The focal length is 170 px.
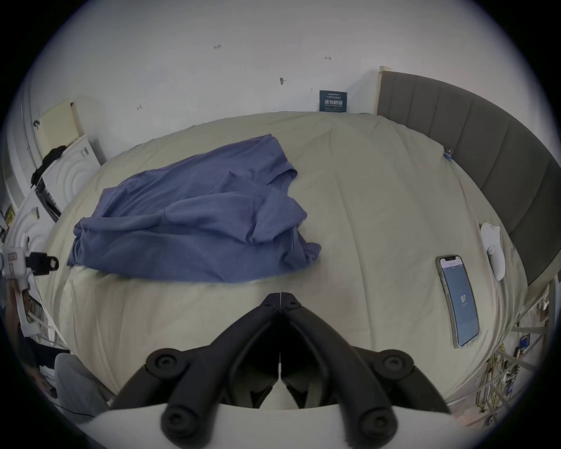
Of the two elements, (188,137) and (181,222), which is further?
(188,137)

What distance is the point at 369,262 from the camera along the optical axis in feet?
0.621

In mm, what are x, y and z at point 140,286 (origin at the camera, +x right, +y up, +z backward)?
(-206, -91, -176)

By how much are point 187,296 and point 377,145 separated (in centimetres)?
55.7

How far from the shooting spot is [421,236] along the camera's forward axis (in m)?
0.203

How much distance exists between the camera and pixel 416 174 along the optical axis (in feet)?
0.983

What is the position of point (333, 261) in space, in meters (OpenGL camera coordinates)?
(0.065, -0.045, -0.195)

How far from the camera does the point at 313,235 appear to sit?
22.3cm

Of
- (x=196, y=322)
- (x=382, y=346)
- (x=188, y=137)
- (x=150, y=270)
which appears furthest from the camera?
(x=188, y=137)

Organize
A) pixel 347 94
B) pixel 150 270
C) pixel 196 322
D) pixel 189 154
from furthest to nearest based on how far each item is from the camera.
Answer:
pixel 347 94 → pixel 189 154 → pixel 150 270 → pixel 196 322

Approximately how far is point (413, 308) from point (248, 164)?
1.181 feet

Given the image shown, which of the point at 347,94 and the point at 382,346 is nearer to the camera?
the point at 382,346

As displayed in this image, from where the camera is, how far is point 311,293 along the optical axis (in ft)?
0.566

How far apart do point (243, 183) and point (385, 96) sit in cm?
94.7

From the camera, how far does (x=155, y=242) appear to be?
19.7 centimetres

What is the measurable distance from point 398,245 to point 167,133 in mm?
1306

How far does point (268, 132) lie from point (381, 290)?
52.8 cm

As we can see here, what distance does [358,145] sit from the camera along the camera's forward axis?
15.55 inches

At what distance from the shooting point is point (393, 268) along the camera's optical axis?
0.587 ft

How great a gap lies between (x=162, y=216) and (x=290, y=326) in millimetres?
250

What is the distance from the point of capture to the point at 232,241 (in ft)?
0.658

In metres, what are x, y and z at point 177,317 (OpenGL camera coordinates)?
(-0.124, -0.111, -0.154)

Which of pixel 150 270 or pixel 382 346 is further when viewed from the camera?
pixel 150 270
